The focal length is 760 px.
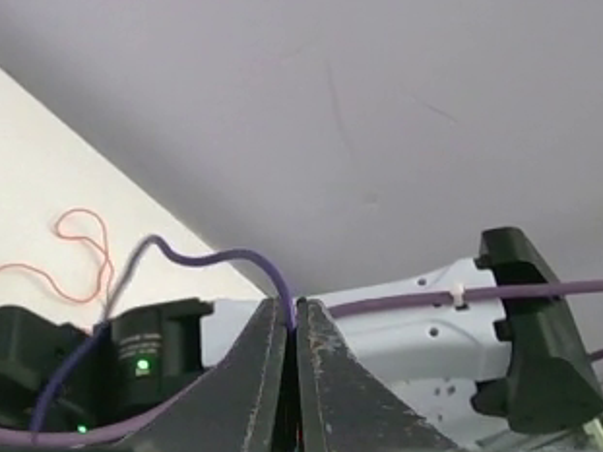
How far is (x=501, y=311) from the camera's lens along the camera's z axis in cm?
42.9

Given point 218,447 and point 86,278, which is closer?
point 218,447

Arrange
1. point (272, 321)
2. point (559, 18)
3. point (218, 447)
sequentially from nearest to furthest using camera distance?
point (218, 447) < point (272, 321) < point (559, 18)

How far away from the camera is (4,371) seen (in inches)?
16.07

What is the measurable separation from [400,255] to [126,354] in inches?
20.19

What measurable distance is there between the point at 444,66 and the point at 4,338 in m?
0.518

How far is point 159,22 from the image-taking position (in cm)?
85.0

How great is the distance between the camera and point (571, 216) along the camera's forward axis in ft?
2.642

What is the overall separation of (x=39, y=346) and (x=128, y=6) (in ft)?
1.727

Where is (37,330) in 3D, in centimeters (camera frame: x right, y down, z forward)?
(-15.1, 6.0, 43.4)

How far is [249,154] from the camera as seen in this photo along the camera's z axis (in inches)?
35.56

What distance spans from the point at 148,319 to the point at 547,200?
0.500 metres

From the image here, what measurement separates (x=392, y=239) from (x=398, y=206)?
4.8 cm

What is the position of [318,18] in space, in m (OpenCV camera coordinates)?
(0.018, -0.215, 0.788)

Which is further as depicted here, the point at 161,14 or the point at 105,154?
the point at 105,154

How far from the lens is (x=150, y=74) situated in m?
0.888

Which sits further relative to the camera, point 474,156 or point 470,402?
point 474,156

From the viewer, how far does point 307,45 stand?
80.8cm

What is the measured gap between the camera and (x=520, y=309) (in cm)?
43.0

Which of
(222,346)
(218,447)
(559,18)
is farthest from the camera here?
(559,18)

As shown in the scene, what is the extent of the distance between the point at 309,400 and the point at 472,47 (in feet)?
2.304

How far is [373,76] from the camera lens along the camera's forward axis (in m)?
0.802

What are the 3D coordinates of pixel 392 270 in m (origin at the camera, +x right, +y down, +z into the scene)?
(0.111, 0.054, 0.928)
